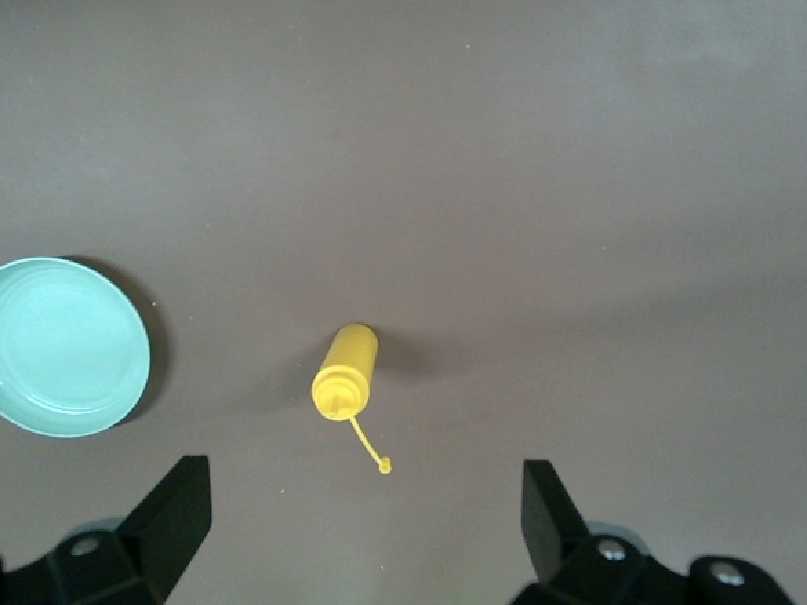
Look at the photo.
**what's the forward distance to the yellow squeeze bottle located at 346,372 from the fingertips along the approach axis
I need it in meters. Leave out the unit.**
0.274

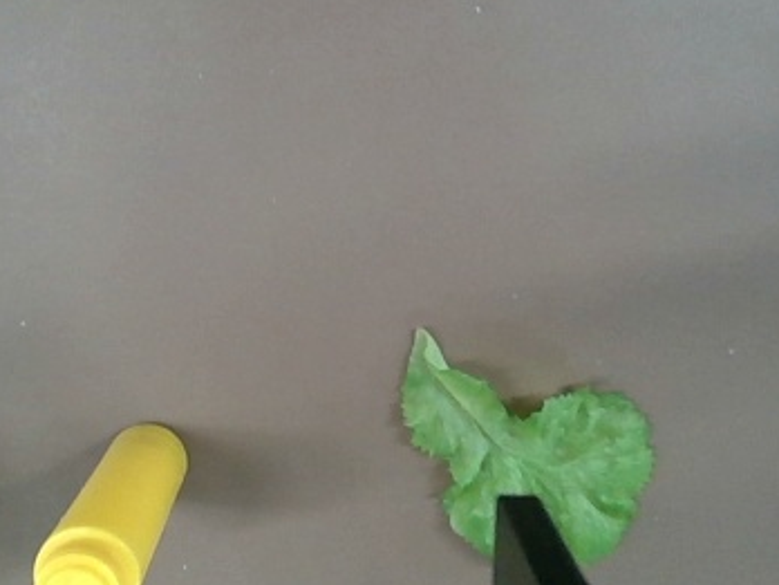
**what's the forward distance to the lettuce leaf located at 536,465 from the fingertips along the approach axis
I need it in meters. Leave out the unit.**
0.326

